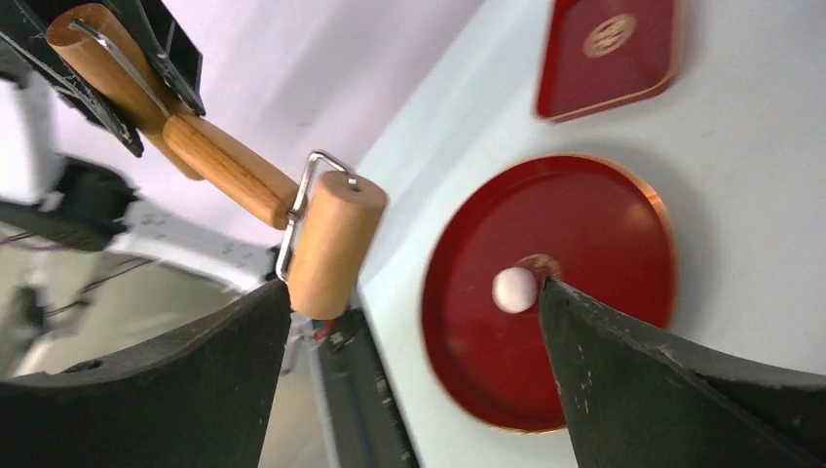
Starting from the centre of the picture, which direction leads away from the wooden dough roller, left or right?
right
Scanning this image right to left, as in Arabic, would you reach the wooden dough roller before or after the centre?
after
